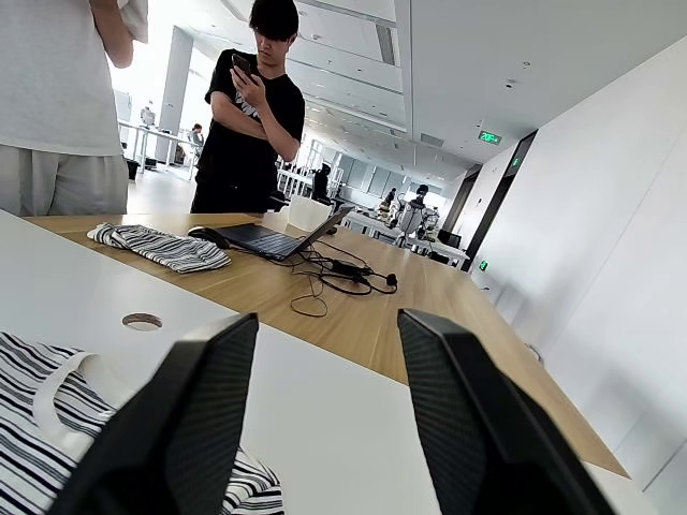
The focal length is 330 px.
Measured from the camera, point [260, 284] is 66.2 cm away.
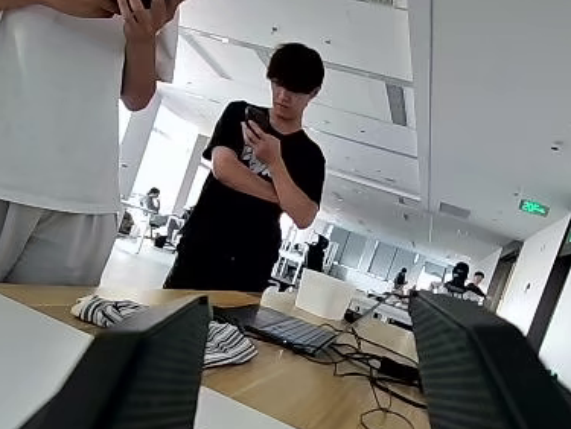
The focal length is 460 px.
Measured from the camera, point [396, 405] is 66.9 cm away.
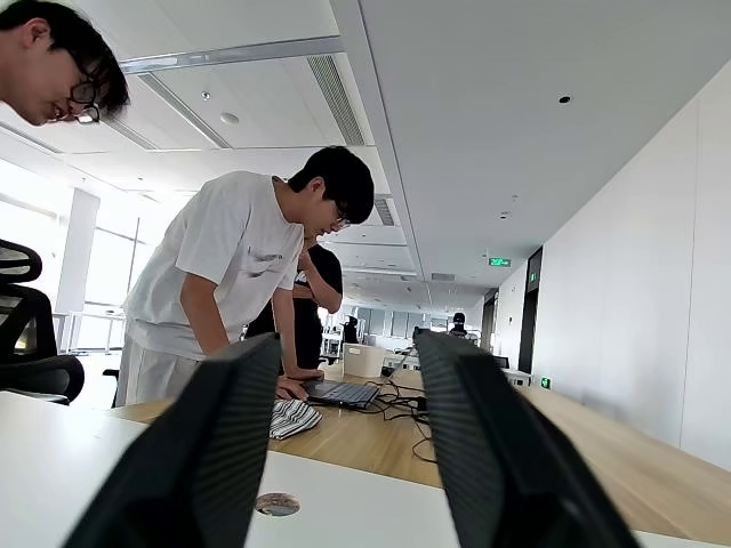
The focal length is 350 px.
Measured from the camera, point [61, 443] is 43.8 cm away.
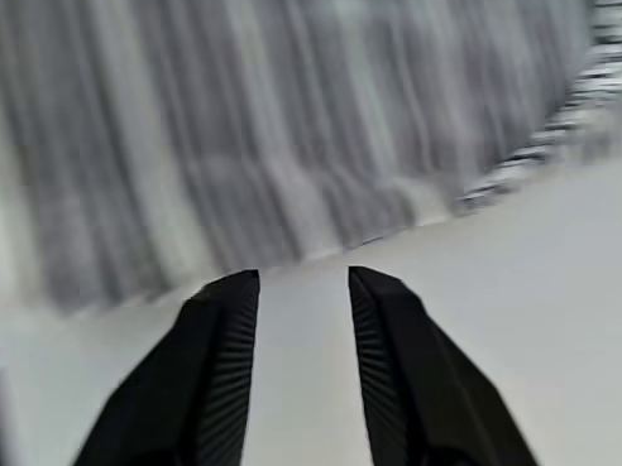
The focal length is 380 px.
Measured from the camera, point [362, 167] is 16.2 cm away.
